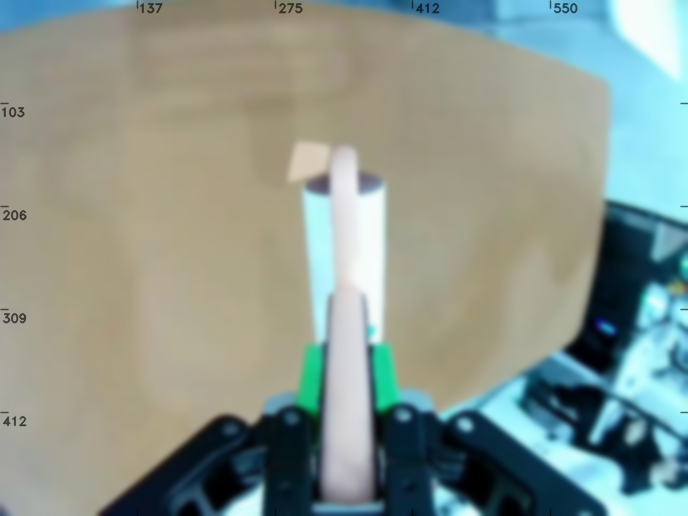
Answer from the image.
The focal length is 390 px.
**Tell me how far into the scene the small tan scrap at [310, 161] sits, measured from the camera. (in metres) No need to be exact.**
Approx. 0.37 metres

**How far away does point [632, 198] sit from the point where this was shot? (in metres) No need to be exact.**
Approx. 1.09 metres

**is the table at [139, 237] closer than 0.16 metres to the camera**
No

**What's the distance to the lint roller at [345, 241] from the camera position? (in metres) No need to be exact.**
Approx. 0.15 metres

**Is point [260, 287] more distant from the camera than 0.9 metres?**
No

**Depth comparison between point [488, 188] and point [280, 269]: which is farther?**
Point [488, 188]

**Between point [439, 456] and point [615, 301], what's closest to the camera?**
Point [439, 456]

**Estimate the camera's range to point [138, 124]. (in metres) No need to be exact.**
Approx. 0.29 metres

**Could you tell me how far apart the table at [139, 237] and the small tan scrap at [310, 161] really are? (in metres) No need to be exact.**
Approx. 0.18 metres

